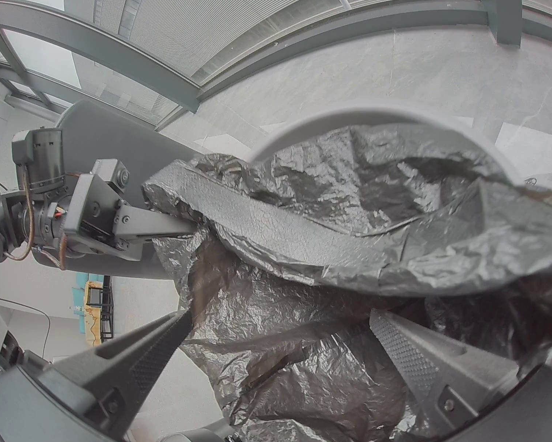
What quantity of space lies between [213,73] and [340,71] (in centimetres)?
84.1

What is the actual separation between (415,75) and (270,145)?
413 millimetres

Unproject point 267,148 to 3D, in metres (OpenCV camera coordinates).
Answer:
(-0.007, -0.059, 0.148)

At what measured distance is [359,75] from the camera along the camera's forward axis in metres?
0.372

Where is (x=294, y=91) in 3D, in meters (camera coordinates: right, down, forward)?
(0.056, -0.396, 0.509)

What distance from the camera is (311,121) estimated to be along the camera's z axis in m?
0.127

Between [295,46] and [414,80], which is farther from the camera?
[295,46]

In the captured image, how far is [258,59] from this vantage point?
0.637 meters

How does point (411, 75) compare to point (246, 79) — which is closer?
point (411, 75)

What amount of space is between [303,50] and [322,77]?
0.707ft

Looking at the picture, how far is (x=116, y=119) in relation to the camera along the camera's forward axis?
0.224 metres

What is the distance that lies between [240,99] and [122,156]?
26.08 inches

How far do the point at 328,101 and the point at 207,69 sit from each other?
876mm

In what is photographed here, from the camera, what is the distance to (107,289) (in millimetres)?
2295

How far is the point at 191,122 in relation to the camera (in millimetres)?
1103

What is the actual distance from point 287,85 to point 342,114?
1.839ft

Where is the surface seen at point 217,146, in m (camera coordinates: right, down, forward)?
(-0.241, -0.309, 0.734)

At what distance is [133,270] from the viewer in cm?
29.4

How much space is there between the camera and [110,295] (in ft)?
7.237

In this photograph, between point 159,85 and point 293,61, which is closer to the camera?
point 293,61

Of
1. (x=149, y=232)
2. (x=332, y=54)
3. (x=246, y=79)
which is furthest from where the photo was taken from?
(x=246, y=79)

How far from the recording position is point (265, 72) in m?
0.652

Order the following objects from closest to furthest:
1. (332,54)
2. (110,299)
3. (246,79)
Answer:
(332,54) → (246,79) → (110,299)
